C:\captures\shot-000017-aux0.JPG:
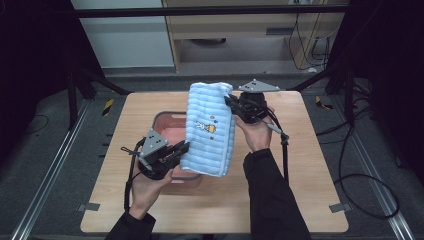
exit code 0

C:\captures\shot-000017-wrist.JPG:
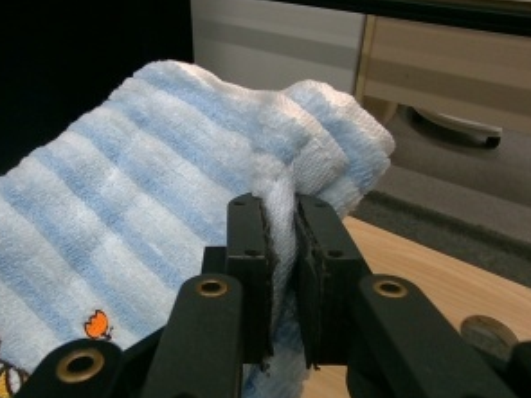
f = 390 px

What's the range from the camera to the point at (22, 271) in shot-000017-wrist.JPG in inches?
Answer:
4 inches.
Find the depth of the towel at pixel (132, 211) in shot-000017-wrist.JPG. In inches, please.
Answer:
5 inches.
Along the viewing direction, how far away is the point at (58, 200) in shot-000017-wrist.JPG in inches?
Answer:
5 inches.
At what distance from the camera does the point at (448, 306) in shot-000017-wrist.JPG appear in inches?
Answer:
16 inches.
